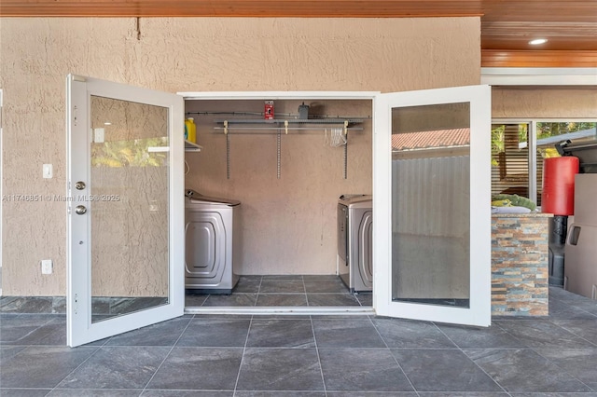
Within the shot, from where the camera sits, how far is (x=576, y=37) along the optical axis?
349 cm

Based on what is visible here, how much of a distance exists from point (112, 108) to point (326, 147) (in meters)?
2.57

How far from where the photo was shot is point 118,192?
2723 millimetres

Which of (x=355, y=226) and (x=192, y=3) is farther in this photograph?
(x=355, y=226)

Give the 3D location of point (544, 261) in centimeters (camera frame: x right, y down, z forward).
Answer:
(218, 56, 294)

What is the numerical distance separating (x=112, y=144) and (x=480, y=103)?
295 cm

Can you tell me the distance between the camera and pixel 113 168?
2672 mm

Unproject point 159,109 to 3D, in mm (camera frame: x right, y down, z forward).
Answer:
(-1179, -753, 2797)

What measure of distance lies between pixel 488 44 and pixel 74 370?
476cm

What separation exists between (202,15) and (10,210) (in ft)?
8.02

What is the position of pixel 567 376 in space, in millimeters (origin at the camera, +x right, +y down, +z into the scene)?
(1617, 1068, 1988)

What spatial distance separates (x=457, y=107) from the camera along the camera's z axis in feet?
8.82

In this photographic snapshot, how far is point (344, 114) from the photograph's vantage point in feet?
14.4

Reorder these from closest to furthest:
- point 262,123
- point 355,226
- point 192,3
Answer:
point 192,3 → point 355,226 → point 262,123

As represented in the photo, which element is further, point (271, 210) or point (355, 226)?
point (271, 210)

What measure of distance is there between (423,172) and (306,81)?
1293 millimetres

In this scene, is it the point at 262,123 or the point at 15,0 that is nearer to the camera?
the point at 15,0

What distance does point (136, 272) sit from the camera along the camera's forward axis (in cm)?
295

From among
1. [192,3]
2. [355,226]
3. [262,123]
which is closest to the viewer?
[192,3]

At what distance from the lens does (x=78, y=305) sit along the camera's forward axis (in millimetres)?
2344

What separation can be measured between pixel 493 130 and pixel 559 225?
1.48 meters

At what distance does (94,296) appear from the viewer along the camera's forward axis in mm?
2467

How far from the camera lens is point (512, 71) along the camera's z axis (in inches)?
154
